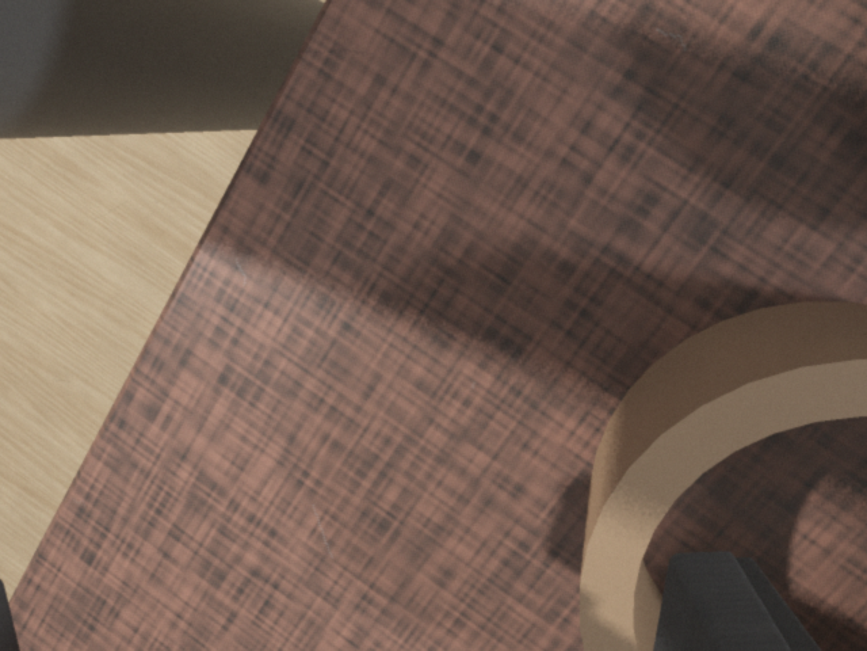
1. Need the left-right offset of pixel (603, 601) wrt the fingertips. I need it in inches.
right 2
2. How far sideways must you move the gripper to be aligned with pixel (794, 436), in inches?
right 4
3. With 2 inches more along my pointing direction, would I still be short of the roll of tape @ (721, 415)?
nope
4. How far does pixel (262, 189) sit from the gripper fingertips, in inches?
5
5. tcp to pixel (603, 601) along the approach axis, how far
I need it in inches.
1
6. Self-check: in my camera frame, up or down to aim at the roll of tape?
up
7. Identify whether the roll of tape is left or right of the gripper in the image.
right
